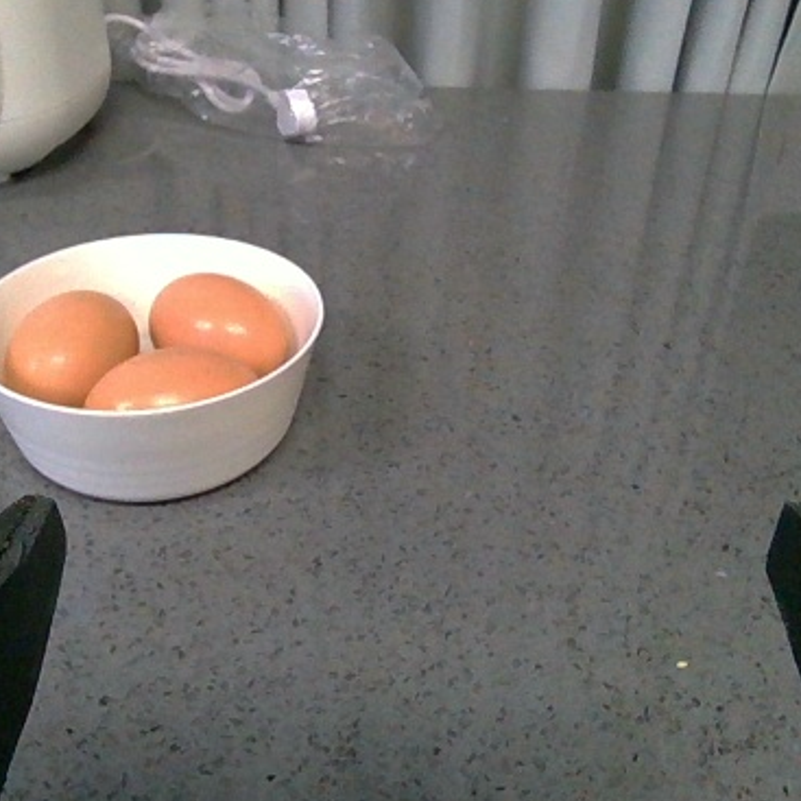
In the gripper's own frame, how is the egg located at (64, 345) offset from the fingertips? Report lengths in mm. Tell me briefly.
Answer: It's 97 mm left, 79 mm down and 170 mm forward.
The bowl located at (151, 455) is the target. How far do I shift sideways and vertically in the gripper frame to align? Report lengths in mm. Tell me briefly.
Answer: Shift 61 mm left and 90 mm down.
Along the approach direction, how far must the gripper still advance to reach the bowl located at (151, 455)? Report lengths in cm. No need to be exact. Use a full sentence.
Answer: Counting only the direction the gripper points, the bowl located at (151, 455) is ahead of the jaw tips by 13 cm.
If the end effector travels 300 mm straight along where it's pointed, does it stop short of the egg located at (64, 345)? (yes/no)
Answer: no
